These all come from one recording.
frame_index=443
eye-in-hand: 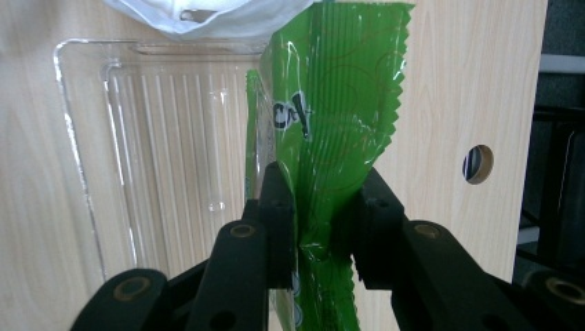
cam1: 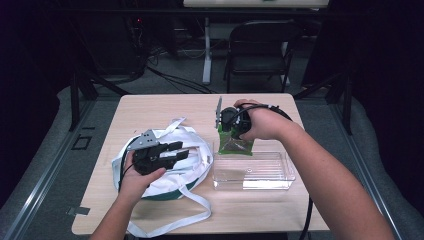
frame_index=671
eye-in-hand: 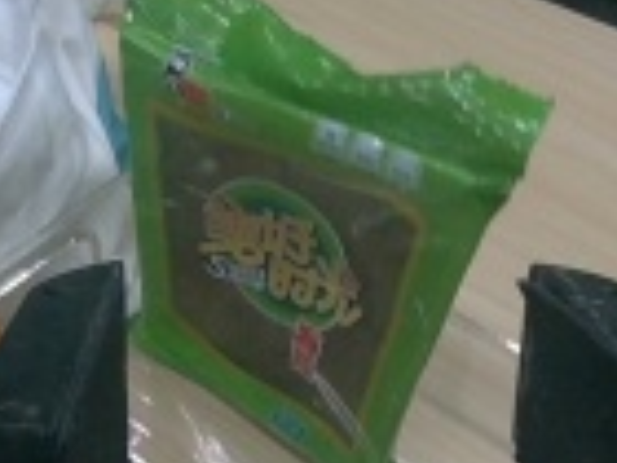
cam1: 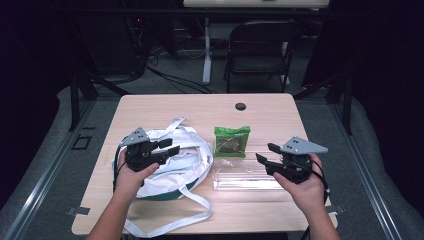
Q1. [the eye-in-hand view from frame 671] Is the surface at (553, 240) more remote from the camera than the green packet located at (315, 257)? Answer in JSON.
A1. {"result": true}

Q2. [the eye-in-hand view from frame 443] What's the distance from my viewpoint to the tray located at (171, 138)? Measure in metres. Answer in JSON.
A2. {"result_m": 0.252}

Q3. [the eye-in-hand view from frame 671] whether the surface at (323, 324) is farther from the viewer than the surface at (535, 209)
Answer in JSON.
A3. {"result": false}

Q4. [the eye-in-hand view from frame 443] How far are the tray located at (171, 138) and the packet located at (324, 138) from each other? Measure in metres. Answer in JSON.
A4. {"result_m": 0.216}

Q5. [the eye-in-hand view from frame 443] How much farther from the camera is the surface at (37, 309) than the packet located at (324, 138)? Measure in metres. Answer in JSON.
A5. {"result_m": 0.178}

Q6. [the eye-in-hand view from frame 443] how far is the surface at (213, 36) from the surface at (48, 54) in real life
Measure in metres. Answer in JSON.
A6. {"result_m": 0.136}

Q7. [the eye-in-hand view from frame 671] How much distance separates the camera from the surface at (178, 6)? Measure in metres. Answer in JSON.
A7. {"result_m": 0.251}

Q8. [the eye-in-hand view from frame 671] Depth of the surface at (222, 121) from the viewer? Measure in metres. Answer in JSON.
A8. {"result_m": 0.246}

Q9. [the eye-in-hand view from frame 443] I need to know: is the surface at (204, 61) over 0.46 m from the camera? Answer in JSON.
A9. {"result": false}

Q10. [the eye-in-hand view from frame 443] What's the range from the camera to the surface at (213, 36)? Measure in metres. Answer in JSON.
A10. {"result_m": 0.176}

